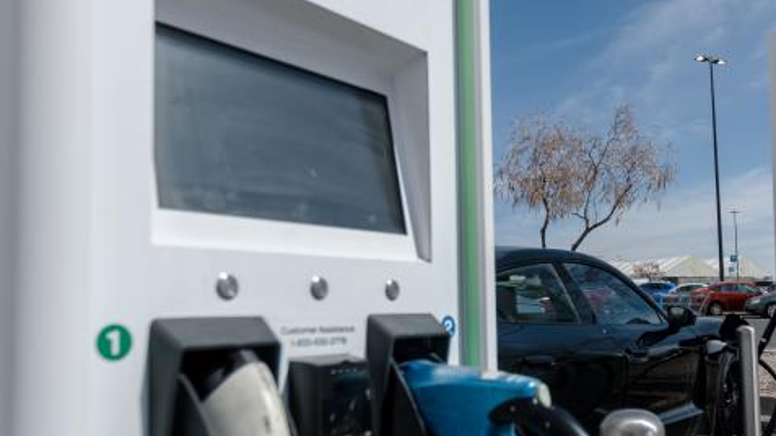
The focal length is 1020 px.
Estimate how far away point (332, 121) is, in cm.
186.3
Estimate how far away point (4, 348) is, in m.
1.492
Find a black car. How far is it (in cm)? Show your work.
Pixel: (602, 340)
Edge pixels: (496, 283), (714, 397)
Size in the image = √((714 - 496)² + (397 - 283)²) = 246 px
True size ≈ 118.7 cm
Distance from the camera = focal length · true size / size in the image = 1020 · 118.7 / 246 = 492.2 cm
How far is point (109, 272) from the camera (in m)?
1.540
